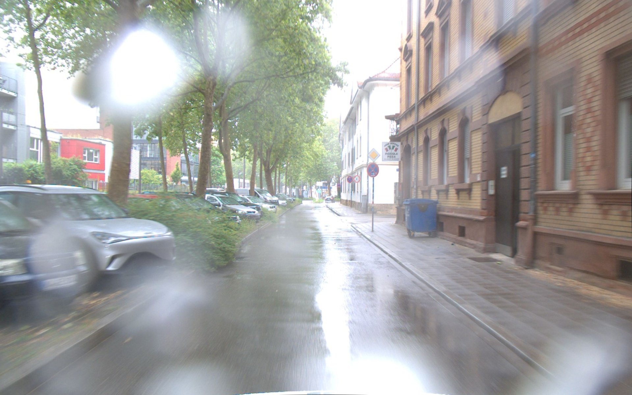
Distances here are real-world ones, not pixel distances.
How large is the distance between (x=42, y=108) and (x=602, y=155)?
983 inches

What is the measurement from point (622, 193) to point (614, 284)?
1327mm

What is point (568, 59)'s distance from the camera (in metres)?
9.59

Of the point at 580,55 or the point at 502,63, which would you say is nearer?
the point at 580,55

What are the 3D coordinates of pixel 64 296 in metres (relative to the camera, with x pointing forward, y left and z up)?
(6.57, 3.18, -1.21)

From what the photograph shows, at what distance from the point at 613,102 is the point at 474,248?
6.80 m

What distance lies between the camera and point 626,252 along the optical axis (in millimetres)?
7797

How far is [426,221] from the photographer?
1849 centimetres

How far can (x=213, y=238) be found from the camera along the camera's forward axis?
11.3m

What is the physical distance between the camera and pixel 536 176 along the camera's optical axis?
10.8 meters

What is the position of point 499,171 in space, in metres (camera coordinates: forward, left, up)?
(13.40, -4.49, 0.54)

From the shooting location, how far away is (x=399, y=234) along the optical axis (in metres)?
22.1

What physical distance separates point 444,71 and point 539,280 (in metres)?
11.5

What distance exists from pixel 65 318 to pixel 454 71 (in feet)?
46.7

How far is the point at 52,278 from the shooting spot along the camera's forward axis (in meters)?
6.30

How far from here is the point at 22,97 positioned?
4710cm

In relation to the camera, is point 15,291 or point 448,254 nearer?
point 15,291

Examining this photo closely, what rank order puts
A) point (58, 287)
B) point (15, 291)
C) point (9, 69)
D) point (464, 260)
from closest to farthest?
point (15, 291) < point (58, 287) < point (464, 260) < point (9, 69)

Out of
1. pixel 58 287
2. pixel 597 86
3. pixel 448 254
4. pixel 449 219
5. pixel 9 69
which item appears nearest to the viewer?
pixel 58 287

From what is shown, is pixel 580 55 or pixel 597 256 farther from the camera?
pixel 580 55

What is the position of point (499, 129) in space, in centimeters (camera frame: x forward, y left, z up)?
(1348, -452, 157)

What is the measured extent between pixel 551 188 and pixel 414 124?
13115 millimetres

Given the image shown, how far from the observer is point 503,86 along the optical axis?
1237cm
